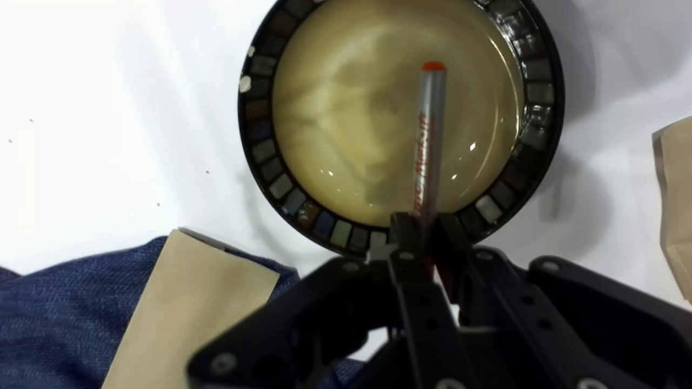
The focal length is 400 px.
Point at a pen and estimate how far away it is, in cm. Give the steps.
Location: (428, 140)
Edge pixels: (423, 227), (435, 61)
Size in the image = √((435 - 423)² + (227 - 61)²) = 166 px
Real size ≈ 6.7 cm
Depth = focal length · real size / size in the image = 400 · 6.7 / 166 = 16.1 cm
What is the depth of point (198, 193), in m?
0.336
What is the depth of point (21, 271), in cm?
37.6
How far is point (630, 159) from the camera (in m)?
0.307
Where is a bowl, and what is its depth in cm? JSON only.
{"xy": [346, 119], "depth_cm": 29.1}
